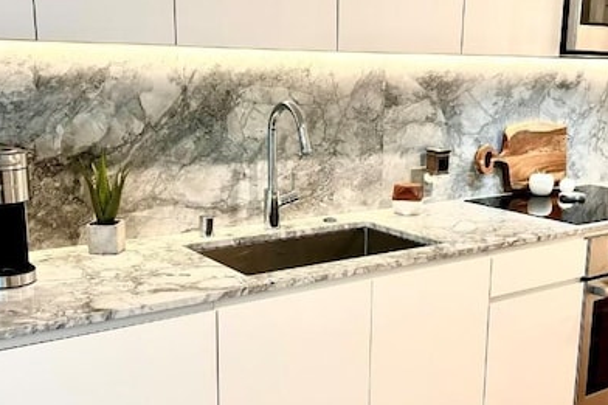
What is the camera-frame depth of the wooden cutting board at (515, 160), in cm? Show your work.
Edge pixels: (473, 157), (568, 157)
Actual size across the view ~ 39.8 cm
Size in pixels = 568 - 473 = 95 px
Focal length ~ 750 px
Distance from the camera = focal length * actual size / size in pixels = 750 * 39.8 / 95 = 314.2 cm
